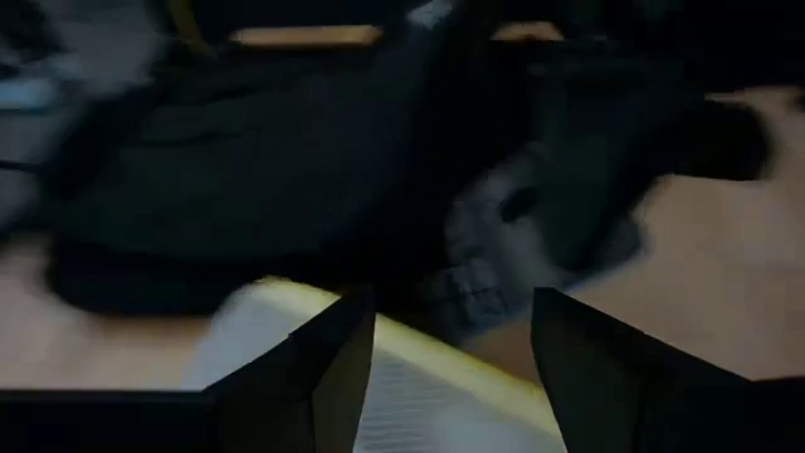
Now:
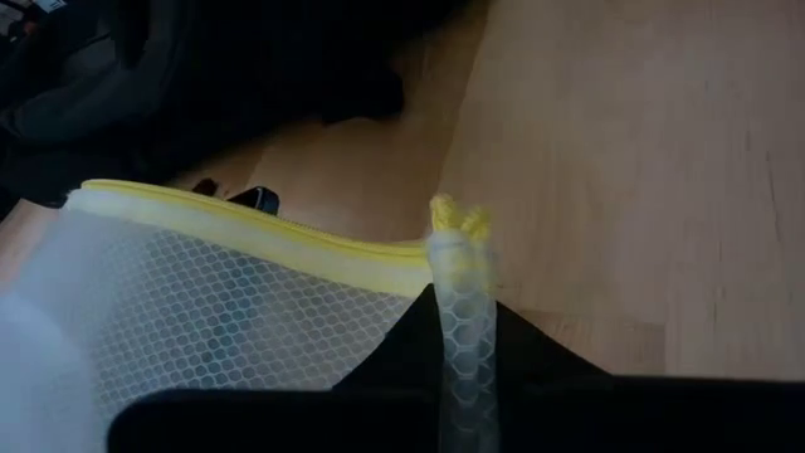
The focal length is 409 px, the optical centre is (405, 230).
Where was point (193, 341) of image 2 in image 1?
out of view
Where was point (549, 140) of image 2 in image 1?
hidden
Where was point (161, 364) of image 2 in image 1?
out of view
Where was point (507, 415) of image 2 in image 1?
on the gripper
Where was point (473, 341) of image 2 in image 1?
on the gripper
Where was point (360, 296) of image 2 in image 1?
out of view
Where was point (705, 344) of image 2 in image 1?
out of view
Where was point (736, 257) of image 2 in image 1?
out of view
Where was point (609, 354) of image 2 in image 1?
out of view
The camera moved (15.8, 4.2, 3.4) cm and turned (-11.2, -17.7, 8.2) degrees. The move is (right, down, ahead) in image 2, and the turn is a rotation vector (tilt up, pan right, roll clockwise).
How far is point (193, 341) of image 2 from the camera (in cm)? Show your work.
Same point in image 1: out of view, so can't triangulate
Depth ≈ 13.8 cm
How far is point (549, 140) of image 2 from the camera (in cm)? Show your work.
Same point in image 1: hidden, so can't triangulate
Depth ≈ 16.8 cm
